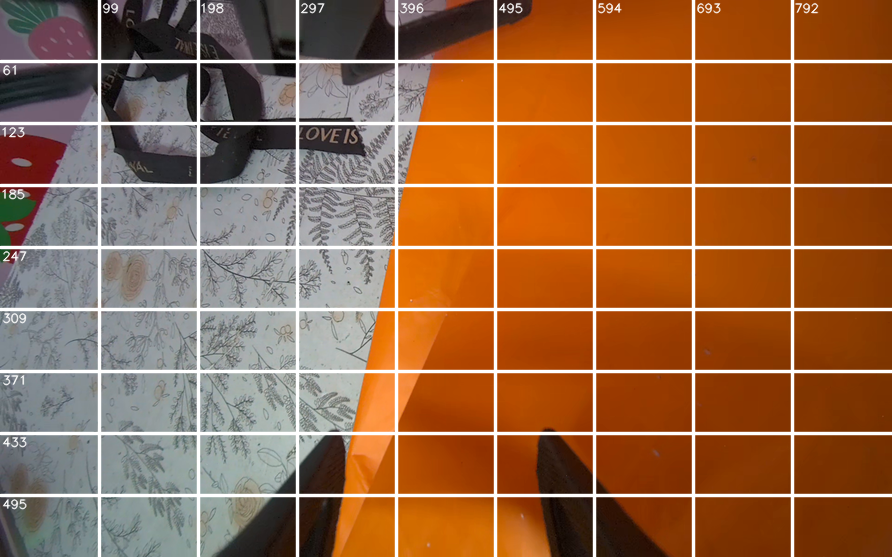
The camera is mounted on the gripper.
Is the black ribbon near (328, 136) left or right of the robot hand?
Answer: left
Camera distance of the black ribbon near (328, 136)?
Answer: 22.1 centimetres
